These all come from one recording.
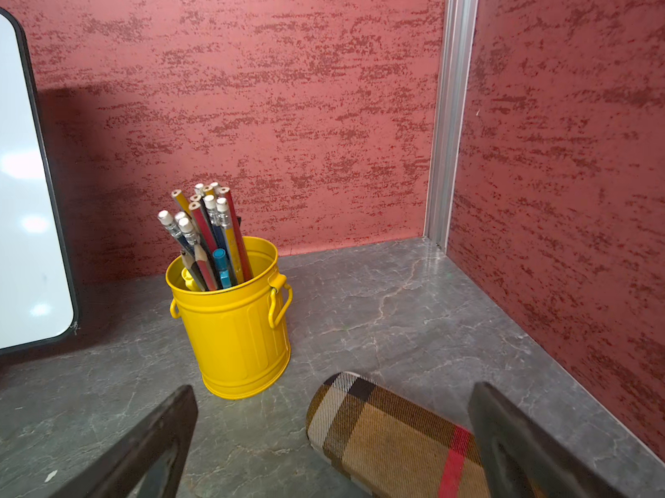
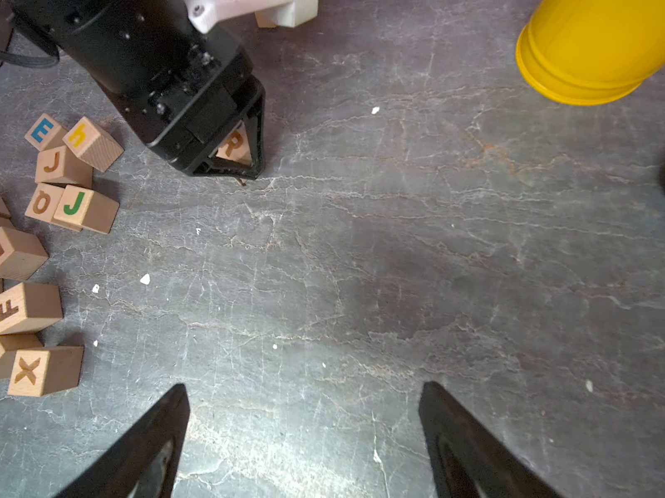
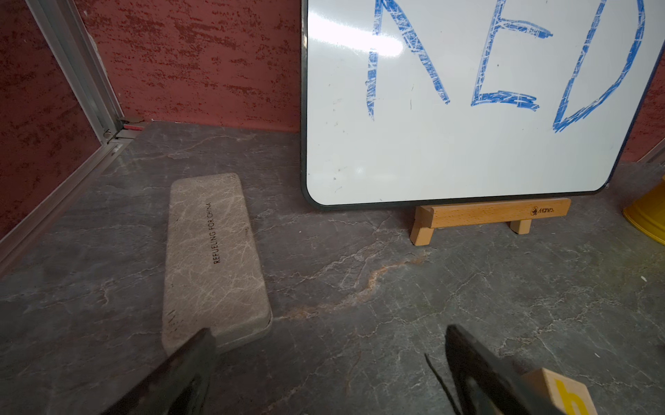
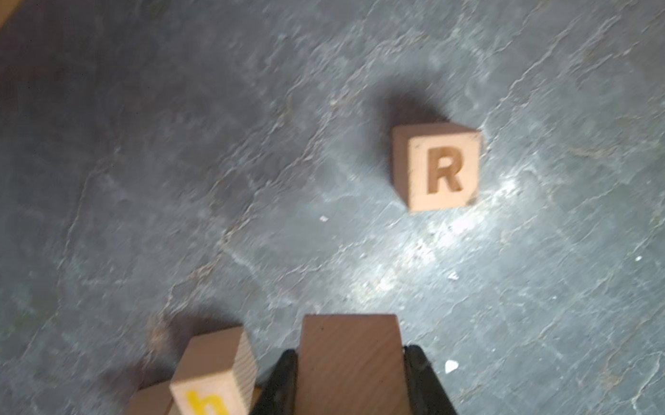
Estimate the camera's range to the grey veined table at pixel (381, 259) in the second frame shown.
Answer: 0.219 meters
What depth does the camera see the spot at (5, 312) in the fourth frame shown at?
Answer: 0.174 meters
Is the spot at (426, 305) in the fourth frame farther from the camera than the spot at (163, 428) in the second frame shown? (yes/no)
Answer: yes
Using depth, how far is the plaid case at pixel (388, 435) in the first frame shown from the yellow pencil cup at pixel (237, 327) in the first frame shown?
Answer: 0.135 meters
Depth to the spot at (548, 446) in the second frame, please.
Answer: 0.190 meters
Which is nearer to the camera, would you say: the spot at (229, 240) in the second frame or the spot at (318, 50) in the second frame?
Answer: the spot at (229, 240) in the second frame
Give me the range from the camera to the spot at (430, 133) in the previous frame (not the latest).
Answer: 0.221 meters
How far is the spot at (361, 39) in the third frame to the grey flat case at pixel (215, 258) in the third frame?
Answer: 0.195 meters
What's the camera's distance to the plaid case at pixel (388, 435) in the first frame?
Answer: 0.193 meters
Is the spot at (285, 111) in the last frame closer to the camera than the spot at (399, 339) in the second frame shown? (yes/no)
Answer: yes
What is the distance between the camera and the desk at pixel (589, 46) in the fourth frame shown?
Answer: 0.141 meters
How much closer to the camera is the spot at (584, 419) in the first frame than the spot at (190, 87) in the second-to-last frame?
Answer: 0.147 meters
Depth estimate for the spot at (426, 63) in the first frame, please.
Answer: 0.431 meters
